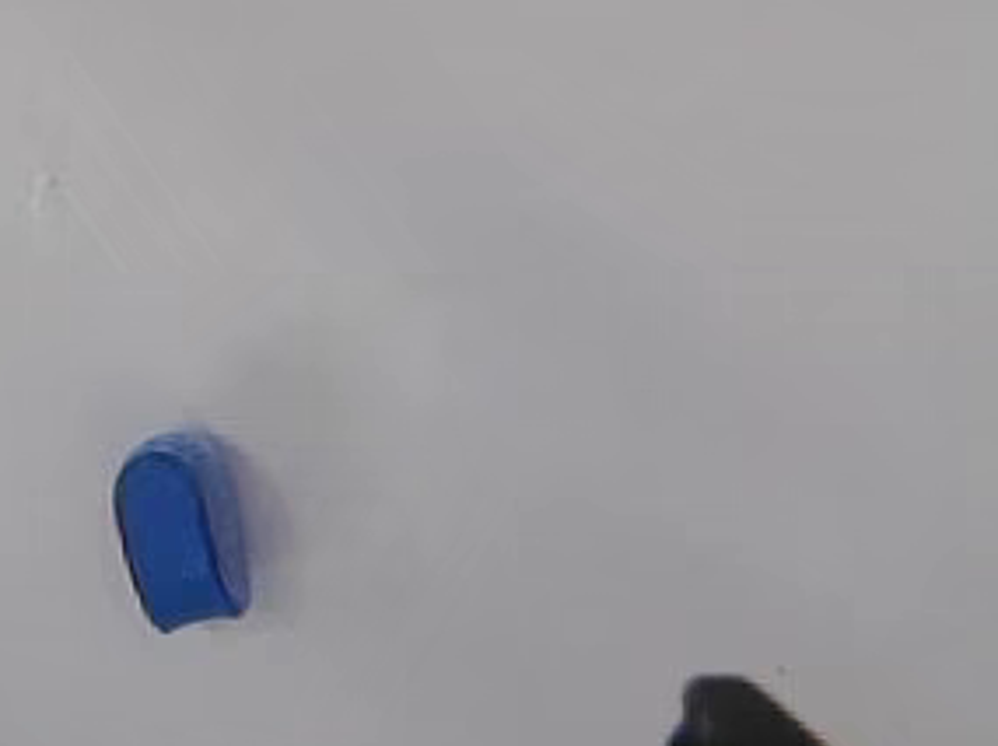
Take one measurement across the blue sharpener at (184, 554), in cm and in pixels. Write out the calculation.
Actual size ≈ 3.8 cm
Edges: (162, 434), (197, 620)
Size in the image = √((197 - 162)² + (620 - 434)²) = 189 px
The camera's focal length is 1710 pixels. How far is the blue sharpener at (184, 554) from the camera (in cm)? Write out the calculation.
Depth = focal length · actual size / size in the image = 1710 · 3.8 / 189 = 34.4 cm
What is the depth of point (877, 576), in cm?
35.2
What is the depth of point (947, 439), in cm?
34.9
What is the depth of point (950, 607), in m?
0.349
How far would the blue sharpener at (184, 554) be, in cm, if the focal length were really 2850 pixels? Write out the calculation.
Depth = focal length · actual size / size in the image = 2850 · 3.8 / 189 = 57.3 cm
